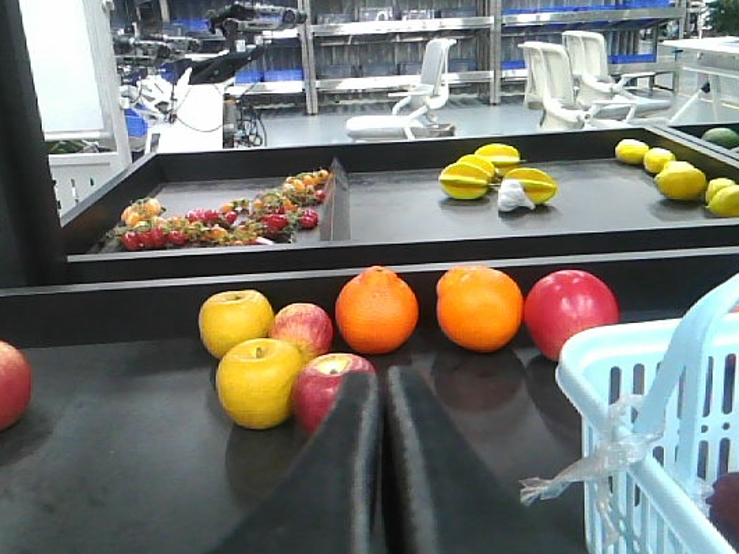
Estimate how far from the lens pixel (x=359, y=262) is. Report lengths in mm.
912 mm
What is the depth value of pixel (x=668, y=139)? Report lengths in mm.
1430 mm
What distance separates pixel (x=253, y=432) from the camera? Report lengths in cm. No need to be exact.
63 cm
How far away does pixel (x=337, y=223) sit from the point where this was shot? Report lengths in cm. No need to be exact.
111 cm
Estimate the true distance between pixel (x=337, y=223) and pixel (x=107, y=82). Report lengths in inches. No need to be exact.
24 in
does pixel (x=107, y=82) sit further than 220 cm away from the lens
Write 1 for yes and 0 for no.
0
